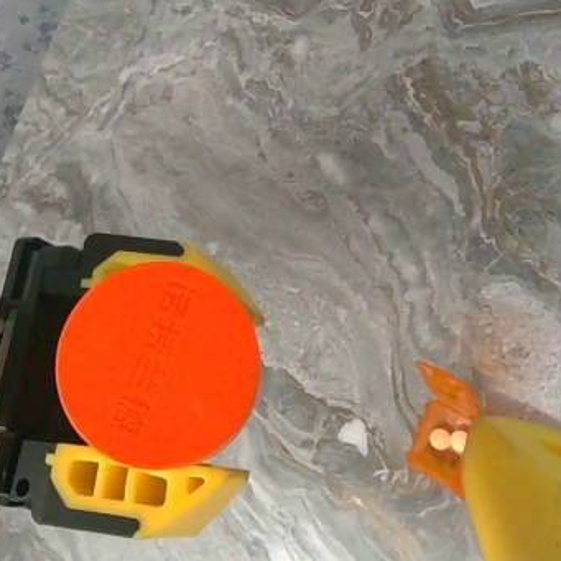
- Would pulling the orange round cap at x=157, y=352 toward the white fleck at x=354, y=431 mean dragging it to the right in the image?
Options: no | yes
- yes
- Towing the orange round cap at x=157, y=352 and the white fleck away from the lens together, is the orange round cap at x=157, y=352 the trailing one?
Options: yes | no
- yes
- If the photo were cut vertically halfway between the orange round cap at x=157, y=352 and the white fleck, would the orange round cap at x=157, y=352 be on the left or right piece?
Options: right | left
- left
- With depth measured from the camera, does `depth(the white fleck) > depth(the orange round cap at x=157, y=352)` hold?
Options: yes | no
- yes
